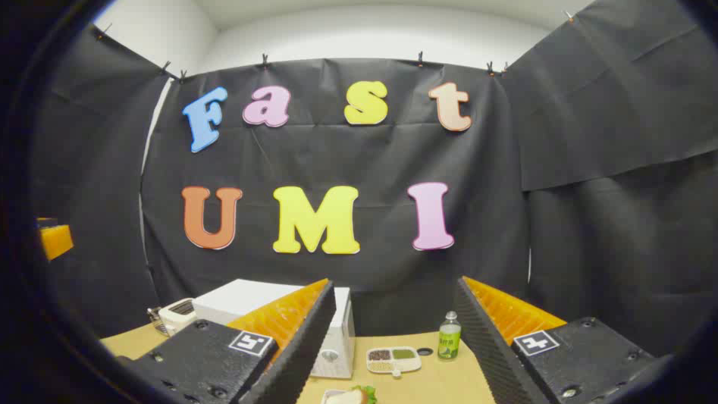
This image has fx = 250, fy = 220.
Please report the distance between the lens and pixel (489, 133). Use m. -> 0.951 meters.
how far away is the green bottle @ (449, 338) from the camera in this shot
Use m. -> 0.556 meters.
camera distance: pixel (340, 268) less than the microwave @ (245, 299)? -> No.
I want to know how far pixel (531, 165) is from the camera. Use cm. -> 81.9 centimeters.
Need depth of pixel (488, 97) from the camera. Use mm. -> 961 millimeters.
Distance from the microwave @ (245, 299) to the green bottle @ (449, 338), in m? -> 0.605 meters.
